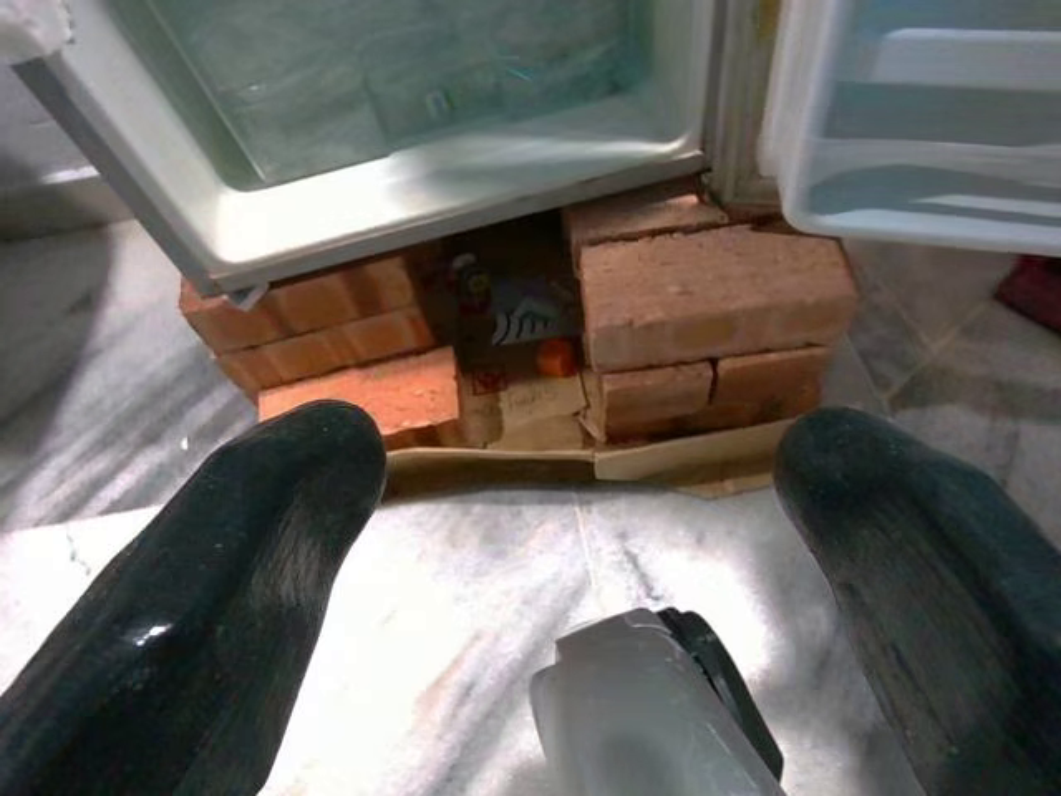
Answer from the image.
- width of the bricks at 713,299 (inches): 4
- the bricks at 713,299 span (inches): 8
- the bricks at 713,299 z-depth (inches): 21
